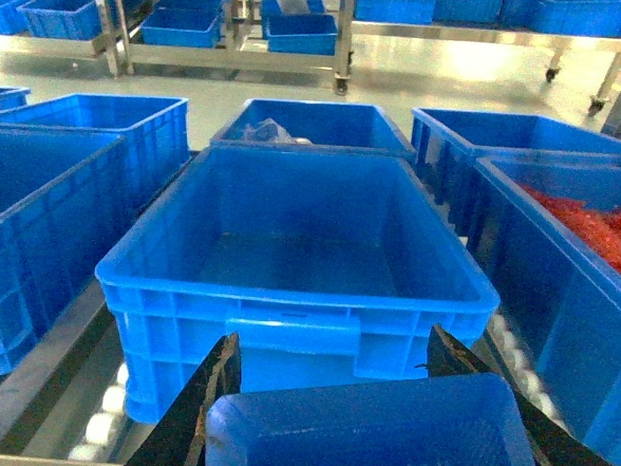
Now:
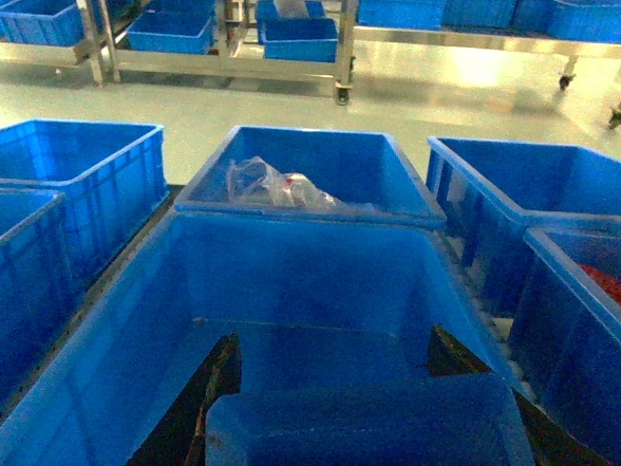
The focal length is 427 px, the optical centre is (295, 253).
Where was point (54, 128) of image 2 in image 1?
[94, 101]
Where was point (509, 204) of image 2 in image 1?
[466, 144]
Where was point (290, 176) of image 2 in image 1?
[296, 139]
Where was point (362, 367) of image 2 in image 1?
[352, 262]
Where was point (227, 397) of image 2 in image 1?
on the gripper
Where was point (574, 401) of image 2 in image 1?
[502, 270]
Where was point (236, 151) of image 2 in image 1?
[250, 118]
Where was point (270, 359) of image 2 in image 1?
[283, 258]
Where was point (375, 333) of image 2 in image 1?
[363, 243]
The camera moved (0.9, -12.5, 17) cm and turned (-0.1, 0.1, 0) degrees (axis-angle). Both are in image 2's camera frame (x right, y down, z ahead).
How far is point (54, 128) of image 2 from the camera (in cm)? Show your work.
In image 1: (94, 101)
Lens distortion: small
Without the rotation = (94, 101) rotated by (0.1, -0.1, 0) degrees = (93, 100)
Parallax in x = 93 - 54 = 39 px
Pixels from centre = 93 - 295 = -202 px
Depth = (focal length × move right - pixels from centre × move ahead) / parallax = (427 × 0.9 - (-202) × 17) / 39 = (384.3 - (-3434)) / 39 = 3818.3 / 39 = 97.9 cm
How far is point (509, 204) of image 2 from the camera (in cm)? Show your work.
In image 1: (466, 144)
Lens distortion: small
Without the rotation = (466, 144) rotated by (0.1, -0.1, 0) degrees = (465, 143)
Parallax in y = 143 - 204 = -61 px
Pixels from centre = 143 - 253 = -110 px
Depth = (focal length × move down - pixels from centre × move ahead) / parallax = (427 × (-12.5) - (-110) × 17) / (-61) = (-5337.5 - (-1870)) / (-61) = -3467.5 / (-61) = 56.8 cm
